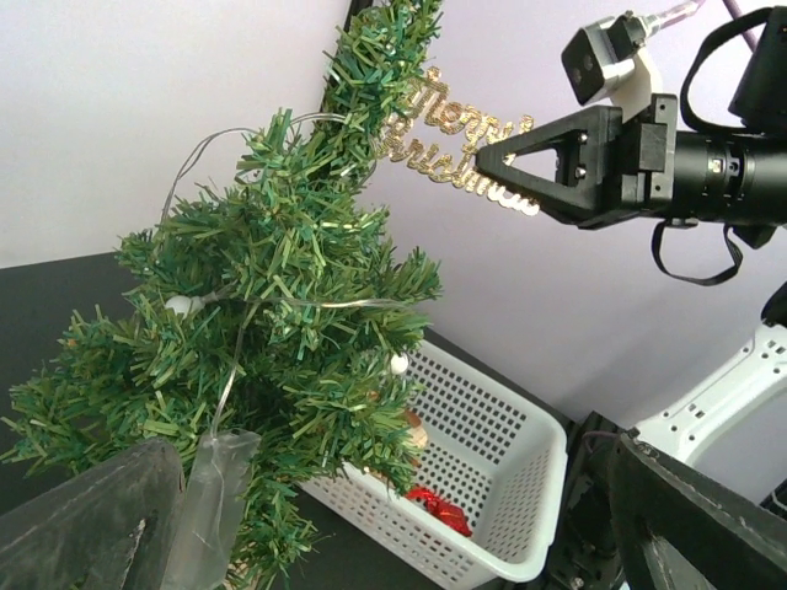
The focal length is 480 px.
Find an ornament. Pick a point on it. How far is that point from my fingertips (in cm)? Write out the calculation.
Where the fingertips would meet: pixel (399, 465), depth ≈ 9.6 cm
Ornament: pixel (185, 304), depth ≈ 23.7 cm
Ahead = object depth − fingertip depth = 23.7 − 9.6 = 14.1 cm
Right of the fingertips ≈ -10.4 cm
Down from the fingertips ≈ -3.1 cm
Distance = √(ahead² + right² + down²) = √(14.1² + (-10.4)² + (-3.1)²) = 17.8 cm
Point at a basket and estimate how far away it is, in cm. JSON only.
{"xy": [493, 460], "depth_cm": 62.9}
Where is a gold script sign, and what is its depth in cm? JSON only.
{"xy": [427, 101], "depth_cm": 30.8}
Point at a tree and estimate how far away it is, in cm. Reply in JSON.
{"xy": [288, 236], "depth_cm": 19.7}
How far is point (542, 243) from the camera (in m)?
0.850
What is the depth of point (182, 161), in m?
0.800
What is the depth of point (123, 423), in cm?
24.4
